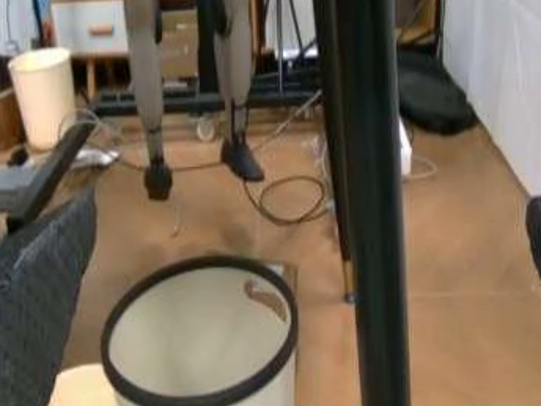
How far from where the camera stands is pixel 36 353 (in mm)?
86

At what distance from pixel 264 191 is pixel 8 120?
46.83 inches

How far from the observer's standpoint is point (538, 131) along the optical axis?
1485mm

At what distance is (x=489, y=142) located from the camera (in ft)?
6.403

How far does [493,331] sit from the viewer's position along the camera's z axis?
3.979 ft

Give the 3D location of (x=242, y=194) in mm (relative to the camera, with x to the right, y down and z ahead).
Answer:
(-97, -24, 1795)

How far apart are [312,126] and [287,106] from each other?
133 millimetres

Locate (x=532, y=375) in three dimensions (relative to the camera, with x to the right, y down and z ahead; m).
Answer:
(0.565, 0.279, 1.110)

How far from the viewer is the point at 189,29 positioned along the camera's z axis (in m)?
2.252

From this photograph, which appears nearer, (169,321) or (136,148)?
(169,321)

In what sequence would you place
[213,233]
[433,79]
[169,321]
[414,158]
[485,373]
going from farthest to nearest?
[433,79], [414,158], [213,233], [485,373], [169,321]

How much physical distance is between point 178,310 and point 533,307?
970 mm

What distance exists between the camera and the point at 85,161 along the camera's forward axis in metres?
2.024

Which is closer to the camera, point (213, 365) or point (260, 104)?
point (213, 365)

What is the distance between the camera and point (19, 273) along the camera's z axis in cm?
8.1

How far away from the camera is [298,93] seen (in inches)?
85.39

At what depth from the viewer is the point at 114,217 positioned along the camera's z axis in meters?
1.716

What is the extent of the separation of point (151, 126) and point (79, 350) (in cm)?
46.2

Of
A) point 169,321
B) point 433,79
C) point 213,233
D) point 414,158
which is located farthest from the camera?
point 433,79

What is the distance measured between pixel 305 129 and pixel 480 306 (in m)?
1.056

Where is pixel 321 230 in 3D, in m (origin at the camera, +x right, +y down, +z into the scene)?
(0.159, 0.064, 1.598)

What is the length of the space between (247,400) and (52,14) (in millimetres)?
2341

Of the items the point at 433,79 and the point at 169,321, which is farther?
the point at 433,79
